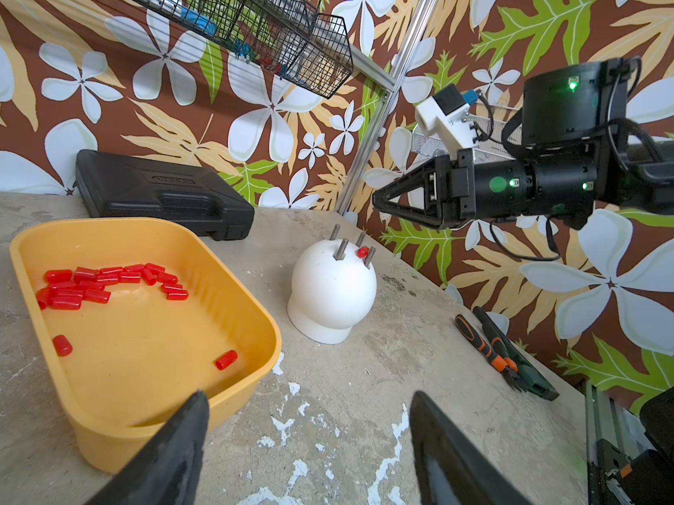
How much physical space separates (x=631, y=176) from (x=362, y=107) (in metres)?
0.69

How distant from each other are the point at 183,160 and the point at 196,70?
0.515 ft

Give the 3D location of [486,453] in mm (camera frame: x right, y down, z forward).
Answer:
(175, 223, 357)

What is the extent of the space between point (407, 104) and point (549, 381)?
2.357 ft

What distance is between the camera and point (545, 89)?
0.27 meters

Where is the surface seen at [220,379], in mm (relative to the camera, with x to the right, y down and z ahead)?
(-115, 117, 271)

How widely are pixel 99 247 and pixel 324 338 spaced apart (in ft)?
0.94

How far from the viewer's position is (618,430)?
1.763 ft

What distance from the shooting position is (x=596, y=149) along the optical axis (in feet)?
0.91

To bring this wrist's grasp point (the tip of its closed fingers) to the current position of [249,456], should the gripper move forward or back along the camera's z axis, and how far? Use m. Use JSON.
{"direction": "forward", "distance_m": 0.137}

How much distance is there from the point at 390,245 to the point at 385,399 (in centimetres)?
59.7

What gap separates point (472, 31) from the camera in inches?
28.80

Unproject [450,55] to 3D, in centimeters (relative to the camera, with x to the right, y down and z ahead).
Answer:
(29.2, -48.6, 76.7)

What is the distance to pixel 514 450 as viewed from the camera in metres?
0.38

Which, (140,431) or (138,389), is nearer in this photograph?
(140,431)

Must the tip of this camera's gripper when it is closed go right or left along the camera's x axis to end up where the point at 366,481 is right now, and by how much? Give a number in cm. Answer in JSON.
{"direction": "right", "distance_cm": 3.3}

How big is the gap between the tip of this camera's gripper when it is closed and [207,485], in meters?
0.18

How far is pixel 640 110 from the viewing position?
56.9 cm

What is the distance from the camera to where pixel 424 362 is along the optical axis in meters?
0.45

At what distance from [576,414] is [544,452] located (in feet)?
0.58

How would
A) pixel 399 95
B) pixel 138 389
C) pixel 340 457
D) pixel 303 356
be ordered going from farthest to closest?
1. pixel 399 95
2. pixel 303 356
3. pixel 340 457
4. pixel 138 389

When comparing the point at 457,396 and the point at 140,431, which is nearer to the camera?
the point at 140,431

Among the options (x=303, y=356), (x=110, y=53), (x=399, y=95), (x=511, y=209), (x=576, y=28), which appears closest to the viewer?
(x=511, y=209)

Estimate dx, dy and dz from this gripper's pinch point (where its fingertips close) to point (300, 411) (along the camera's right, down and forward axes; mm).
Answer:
(-30, 102, 191)

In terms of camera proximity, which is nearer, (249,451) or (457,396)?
(249,451)

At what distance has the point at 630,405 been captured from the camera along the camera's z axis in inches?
24.47

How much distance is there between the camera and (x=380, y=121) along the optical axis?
88.8 centimetres
